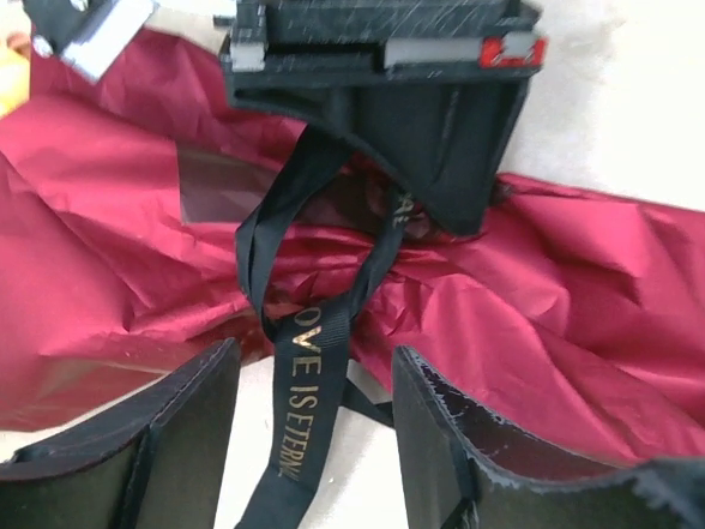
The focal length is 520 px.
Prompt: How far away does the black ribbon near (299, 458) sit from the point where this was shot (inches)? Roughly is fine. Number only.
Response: 8

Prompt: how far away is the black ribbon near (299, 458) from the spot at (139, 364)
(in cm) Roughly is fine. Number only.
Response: 7

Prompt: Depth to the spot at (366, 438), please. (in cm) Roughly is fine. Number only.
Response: 26

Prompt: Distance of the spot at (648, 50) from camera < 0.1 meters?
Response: No.

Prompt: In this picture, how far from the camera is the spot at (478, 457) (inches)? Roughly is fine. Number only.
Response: 3

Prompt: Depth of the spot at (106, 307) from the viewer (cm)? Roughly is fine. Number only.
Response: 18

